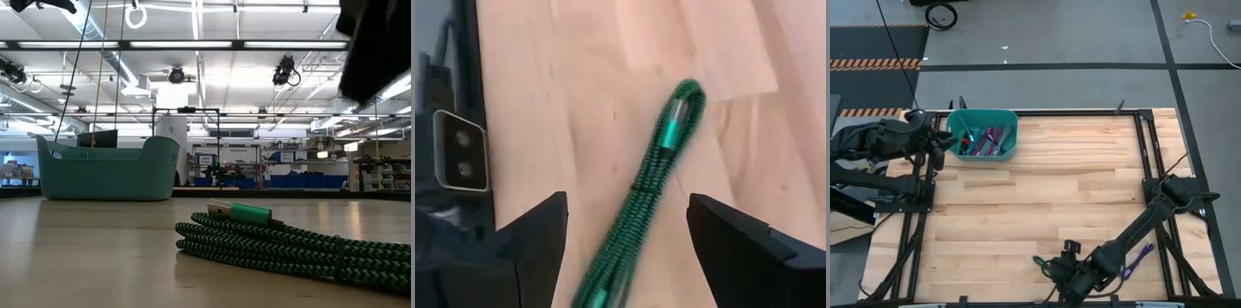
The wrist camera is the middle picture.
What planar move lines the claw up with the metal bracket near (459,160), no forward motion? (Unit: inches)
left: 3 inches; up: 0 inches

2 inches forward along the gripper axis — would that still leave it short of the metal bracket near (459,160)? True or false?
false

